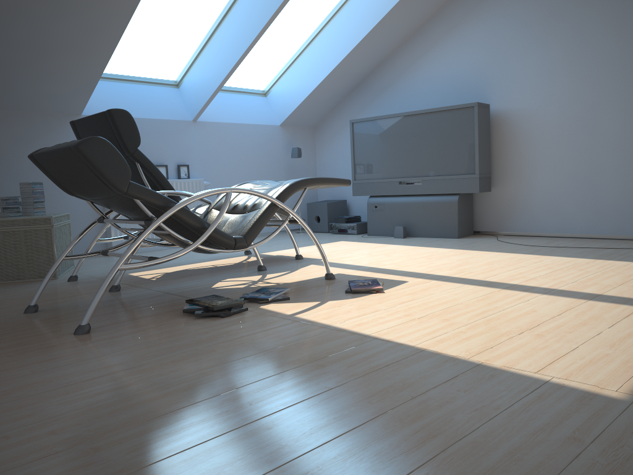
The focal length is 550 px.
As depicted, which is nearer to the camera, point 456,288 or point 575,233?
point 456,288

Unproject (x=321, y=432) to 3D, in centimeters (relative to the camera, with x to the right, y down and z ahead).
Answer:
(1, 52, 148)

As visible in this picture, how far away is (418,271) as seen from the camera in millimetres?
3971

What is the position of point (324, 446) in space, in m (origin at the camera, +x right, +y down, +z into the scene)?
(0.02, 0.53, 1.39)

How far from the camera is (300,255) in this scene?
4.93 m

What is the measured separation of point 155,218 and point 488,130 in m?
4.20

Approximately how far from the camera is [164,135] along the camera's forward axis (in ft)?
21.0

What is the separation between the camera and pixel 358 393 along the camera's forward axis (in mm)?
1733

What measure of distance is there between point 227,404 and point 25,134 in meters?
4.73

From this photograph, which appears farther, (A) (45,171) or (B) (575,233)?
(B) (575,233)

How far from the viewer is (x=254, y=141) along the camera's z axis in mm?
7318

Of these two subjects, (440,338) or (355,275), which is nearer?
(440,338)

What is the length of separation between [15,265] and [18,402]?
116 inches

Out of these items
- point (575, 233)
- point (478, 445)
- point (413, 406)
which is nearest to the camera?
point (478, 445)

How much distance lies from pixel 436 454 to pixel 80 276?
3899mm

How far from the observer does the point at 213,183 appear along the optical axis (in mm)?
6890

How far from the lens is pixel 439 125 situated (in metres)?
6.07

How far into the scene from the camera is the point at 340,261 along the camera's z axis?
15.4 ft

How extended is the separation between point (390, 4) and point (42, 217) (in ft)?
13.8

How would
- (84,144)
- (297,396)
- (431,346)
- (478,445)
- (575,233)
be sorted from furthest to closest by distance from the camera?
(575,233) → (84,144) → (431,346) → (297,396) → (478,445)

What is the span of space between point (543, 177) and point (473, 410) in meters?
4.73

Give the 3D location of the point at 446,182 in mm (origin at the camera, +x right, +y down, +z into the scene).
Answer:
(1441, -606, 6072)

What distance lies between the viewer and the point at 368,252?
206 inches
